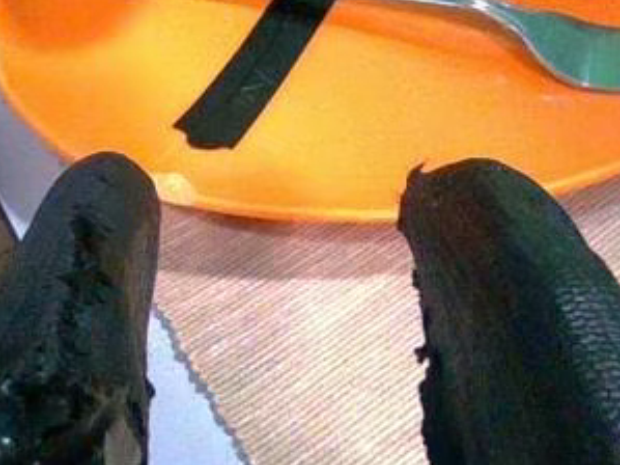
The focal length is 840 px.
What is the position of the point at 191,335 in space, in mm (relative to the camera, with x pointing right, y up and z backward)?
(-26, -22, -186)

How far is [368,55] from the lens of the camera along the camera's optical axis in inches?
8.87

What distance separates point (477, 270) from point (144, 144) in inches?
5.59

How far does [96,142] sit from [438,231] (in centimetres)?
13.3

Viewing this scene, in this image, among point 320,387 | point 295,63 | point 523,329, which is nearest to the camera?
point 523,329

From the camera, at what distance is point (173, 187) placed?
0.20 m

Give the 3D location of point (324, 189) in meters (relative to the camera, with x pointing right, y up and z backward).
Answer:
(0.003, 0.010, -0.197)

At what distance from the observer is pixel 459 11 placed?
0.23 m

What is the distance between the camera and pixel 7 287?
0.241ft

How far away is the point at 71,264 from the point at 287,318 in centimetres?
11.7

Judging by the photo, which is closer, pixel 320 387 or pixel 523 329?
pixel 523 329

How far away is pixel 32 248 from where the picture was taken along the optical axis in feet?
0.26

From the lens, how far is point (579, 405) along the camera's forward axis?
6.5cm

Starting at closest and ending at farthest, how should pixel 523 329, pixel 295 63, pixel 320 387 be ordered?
pixel 523 329, pixel 320 387, pixel 295 63

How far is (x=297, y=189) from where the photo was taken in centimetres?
19.7

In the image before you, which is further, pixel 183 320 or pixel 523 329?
pixel 183 320

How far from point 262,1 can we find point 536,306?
0.608 ft

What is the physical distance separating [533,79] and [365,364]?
8.6 cm

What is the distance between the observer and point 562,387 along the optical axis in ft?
0.22

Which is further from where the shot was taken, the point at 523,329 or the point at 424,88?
the point at 424,88

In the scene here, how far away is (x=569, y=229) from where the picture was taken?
0.274 ft

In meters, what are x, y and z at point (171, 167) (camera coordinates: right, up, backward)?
(-0.034, 0.016, -0.203)
